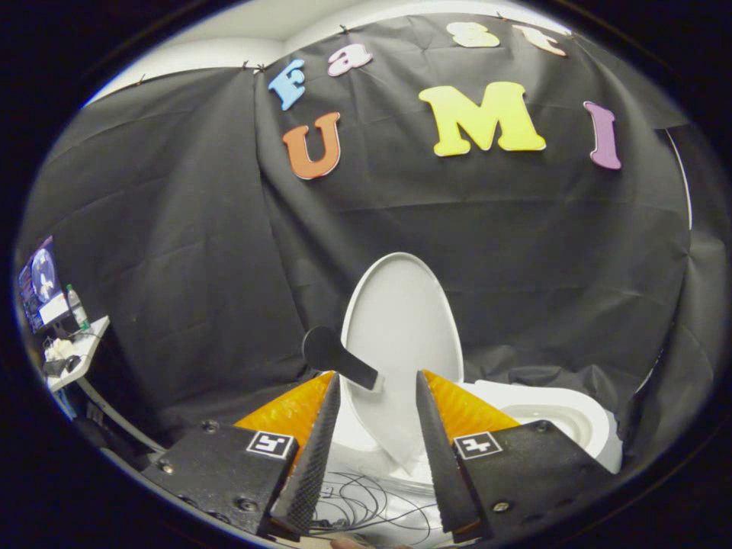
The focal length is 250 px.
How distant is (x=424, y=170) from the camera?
69.4 cm

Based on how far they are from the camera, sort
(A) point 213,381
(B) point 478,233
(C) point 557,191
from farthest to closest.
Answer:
(A) point 213,381 → (B) point 478,233 → (C) point 557,191

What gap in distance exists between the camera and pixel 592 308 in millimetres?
535

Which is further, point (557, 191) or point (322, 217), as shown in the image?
point (322, 217)

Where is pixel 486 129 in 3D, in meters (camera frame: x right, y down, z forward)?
(0.333, -0.482, 0.515)

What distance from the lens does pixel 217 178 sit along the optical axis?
86.9 cm

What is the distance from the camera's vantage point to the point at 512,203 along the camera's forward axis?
591 millimetres

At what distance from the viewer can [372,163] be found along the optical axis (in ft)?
2.56

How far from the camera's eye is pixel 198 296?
2.900 ft

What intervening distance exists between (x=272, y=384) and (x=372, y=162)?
1.29 m

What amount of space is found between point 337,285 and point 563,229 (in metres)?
0.96

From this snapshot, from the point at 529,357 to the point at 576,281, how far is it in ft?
1.30

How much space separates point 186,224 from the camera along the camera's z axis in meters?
0.81

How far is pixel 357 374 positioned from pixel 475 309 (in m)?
0.71

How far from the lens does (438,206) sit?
72.3 centimetres

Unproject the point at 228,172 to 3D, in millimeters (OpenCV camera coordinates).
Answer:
(-640, -534, 901)

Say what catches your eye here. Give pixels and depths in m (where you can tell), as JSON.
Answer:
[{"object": "black handle", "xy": [331, 352]}, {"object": "white toilet bowl", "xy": [563, 418], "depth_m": 0.317}, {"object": "monitor", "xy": [40, 280]}, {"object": "small white desk", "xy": [88, 345]}, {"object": "white oval toilet lid", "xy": [401, 320]}]

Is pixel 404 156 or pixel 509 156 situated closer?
pixel 509 156
